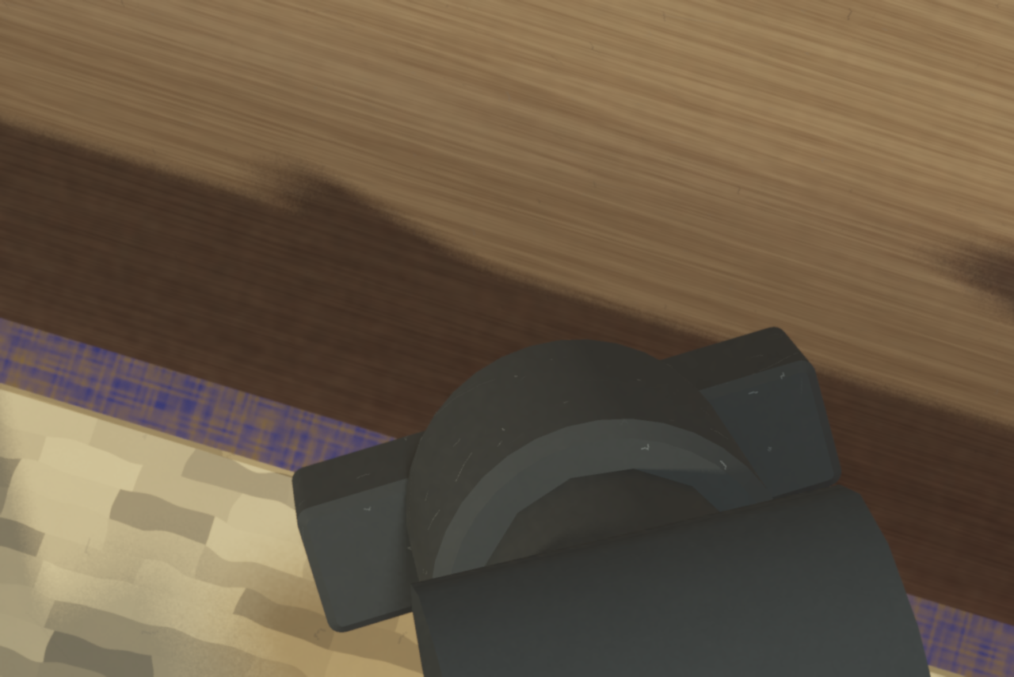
How far away does the point at [721, 499] sit from the point where this was shot? Reply in plain English. Answer: 22.9 in from the camera.
How far away does the point at [318, 185] sit from the point where this was shot? Reply in plain English. Answer: 43.7 in from the camera.
How far away does the point at [276, 428] sit from the point where this was shot? Reply in plain English. Answer: 65.1 in from the camera.
How far away does the point at [318, 510] sit from the point where this was shot? Reply in plain English. Answer: 25.6 in from the camera.
How far away does the point at [239, 564] sit from the point where this was shot? Reply in plain English. Answer: 35.6 in from the camera.
How far away does the point at [830, 402] sit from the point where this was shot? Reply in plain English. Answer: 47.9 in from the camera.
If you measured straight from the point at [917, 613] to the point at [318, 185] with a ruler, what would you get? Reply in plain English. Answer: Around 25.6 in.
